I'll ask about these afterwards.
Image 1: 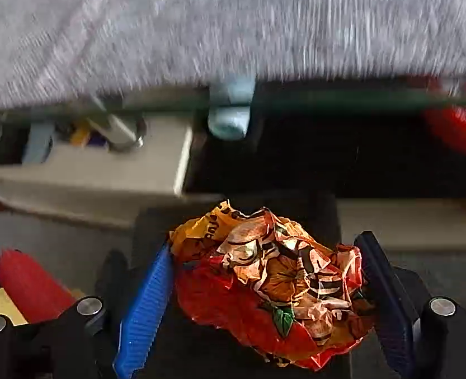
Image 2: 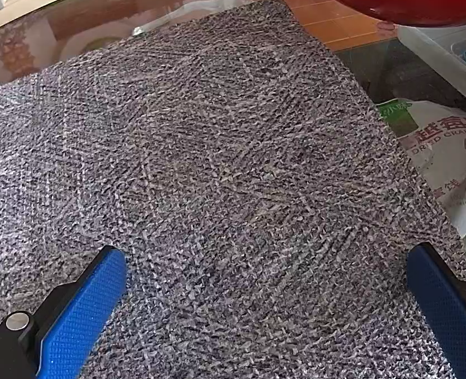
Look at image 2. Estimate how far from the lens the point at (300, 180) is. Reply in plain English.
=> The distance from the camera to the point at (300, 180) is 0.130 m.
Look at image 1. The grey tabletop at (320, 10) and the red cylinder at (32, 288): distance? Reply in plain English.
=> The direct distance between the grey tabletop at (320, 10) and the red cylinder at (32, 288) works out to 0.201 m.
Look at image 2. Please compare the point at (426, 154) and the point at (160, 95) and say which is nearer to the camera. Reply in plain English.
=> Measured from the camera, the closer of the point at (426, 154) and the point at (160, 95) is the point at (426, 154).
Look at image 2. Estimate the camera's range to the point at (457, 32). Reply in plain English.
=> Looking through the camera, the point at (457, 32) is about 0.168 m away.
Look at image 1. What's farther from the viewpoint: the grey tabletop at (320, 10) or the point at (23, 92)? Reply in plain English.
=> Of the pair the grey tabletop at (320, 10) and the point at (23, 92), the one farther out is the point at (23, 92).
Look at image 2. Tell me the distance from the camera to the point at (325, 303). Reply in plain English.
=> Looking through the camera, the point at (325, 303) is about 0.107 m away.
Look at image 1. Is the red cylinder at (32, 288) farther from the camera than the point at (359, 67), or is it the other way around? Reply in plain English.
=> Of the red cylinder at (32, 288) and the point at (359, 67), the one farther from the camera is the red cylinder at (32, 288).
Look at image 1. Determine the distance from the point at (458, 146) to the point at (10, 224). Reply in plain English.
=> Between the point at (458, 146) and the point at (10, 224), the distance is 0.896 m.
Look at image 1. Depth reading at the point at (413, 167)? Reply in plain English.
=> The depth of the point at (413, 167) is 0.278 m.
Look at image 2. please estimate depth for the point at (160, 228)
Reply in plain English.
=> Along the camera's viewing axis, the point at (160, 228) is 0.126 m out.
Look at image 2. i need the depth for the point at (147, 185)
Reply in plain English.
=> Looking through the camera, the point at (147, 185) is about 0.136 m away.
